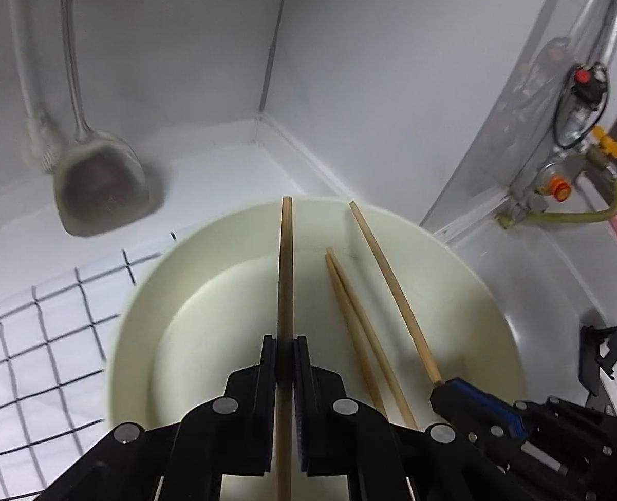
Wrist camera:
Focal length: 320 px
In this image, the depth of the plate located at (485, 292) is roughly 24 cm.
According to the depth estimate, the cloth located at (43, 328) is 19 cm from the camera.
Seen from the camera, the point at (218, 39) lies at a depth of 28 cm.
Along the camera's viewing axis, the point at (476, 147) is 21 cm out.
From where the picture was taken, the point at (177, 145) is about 35 cm away.
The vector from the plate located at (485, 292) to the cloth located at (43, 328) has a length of 38 cm.
